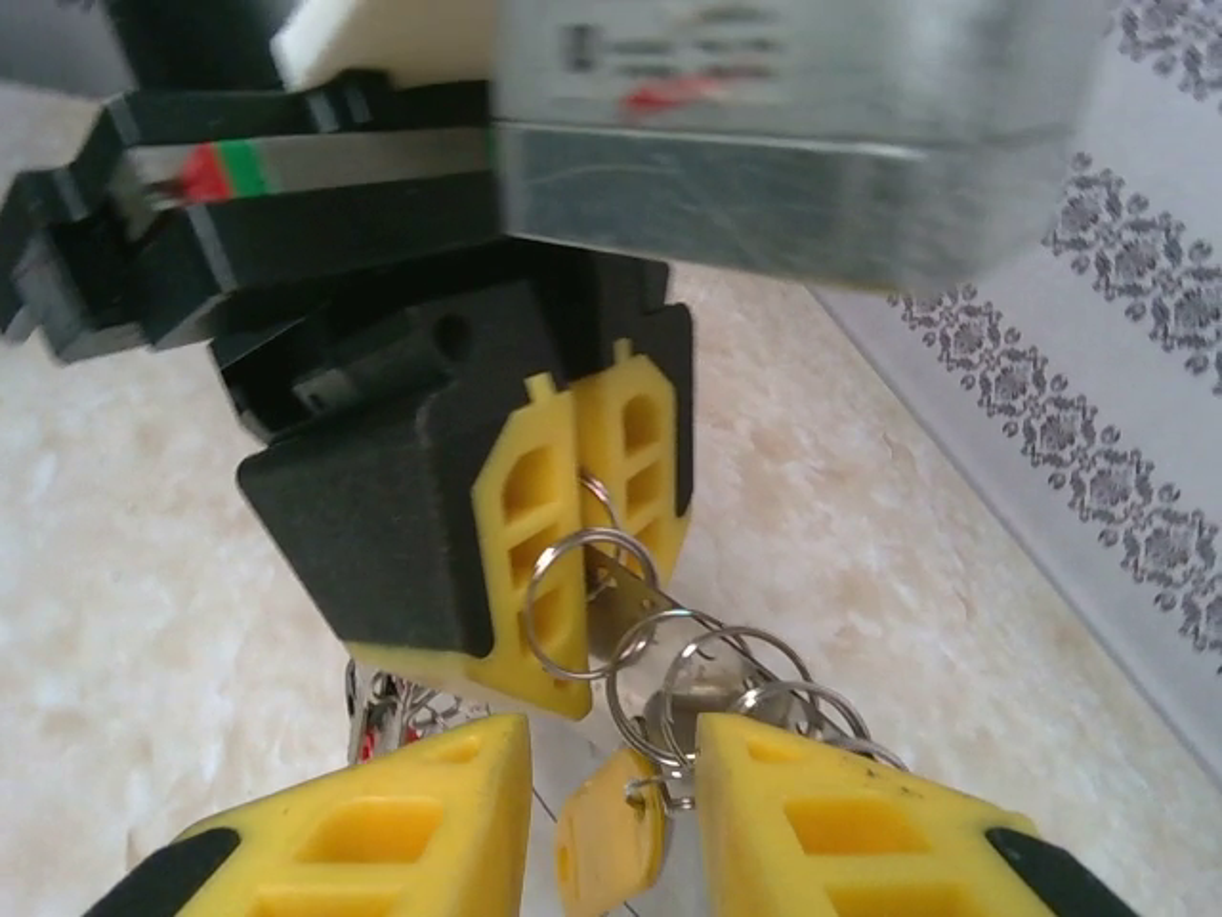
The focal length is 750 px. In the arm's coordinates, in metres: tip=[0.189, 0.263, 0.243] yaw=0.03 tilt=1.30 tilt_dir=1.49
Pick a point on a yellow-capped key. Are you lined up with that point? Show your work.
Yellow-capped key: at (611, 851)
Going straight down, the gripper lands at: (616, 750)
Offset right in the image ≈ 0.014 m
Offset up in the image ≈ 0.003 m
Image right, in the arm's axes = (cos(yaw), sin(yaw)) = (cos(0.03), sin(0.03)) = (1.000, 0.030)
Image up, in the arm's axes = (-sin(yaw), cos(yaw)) = (-0.030, 1.000)
Move = offset right × image right + offset up × image up = 0.014 × (1.000, 0.030) + 0.003 × (-0.030, 1.000) = (0.014, 0.003) m
Target = tip + move = (0.189, 0.263) + (0.014, 0.003) = (0.203, 0.266) m
Length of the move = √(0.014² + 0.003²) = 0.014 m
Lined up (within 0.02 m)? 0.014 < 0.02, so yes
